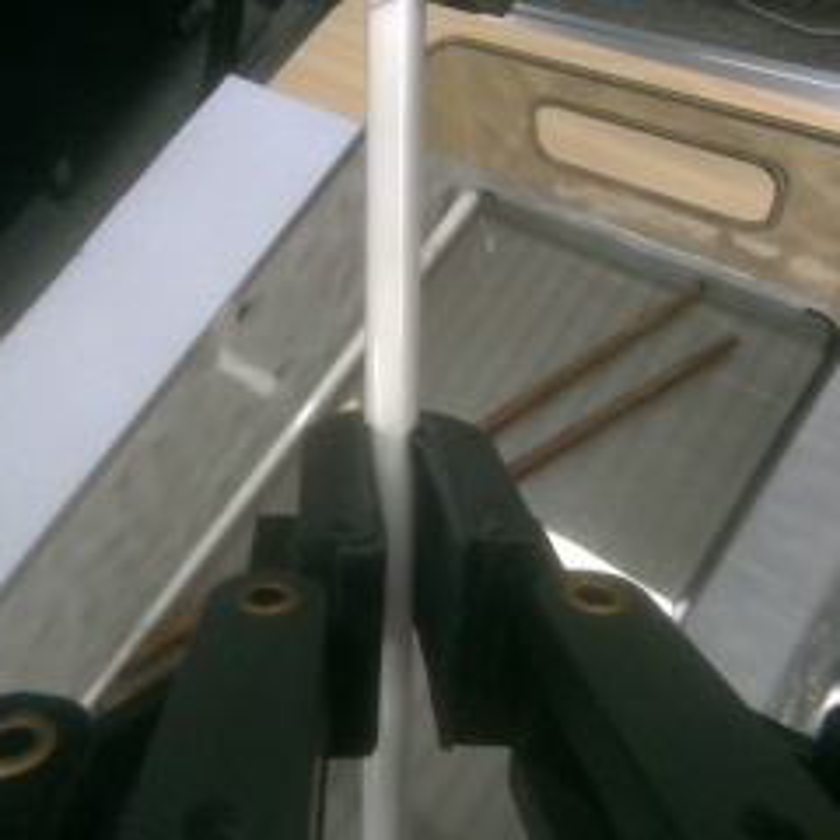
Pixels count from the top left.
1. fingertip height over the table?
I'd estimate 15.6 cm.
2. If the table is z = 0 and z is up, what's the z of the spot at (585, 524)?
Its height is 0.0 cm.
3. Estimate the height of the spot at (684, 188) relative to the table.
Its height is 4.1 cm.
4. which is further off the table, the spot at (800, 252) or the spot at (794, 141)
The spot at (794, 141) is higher.
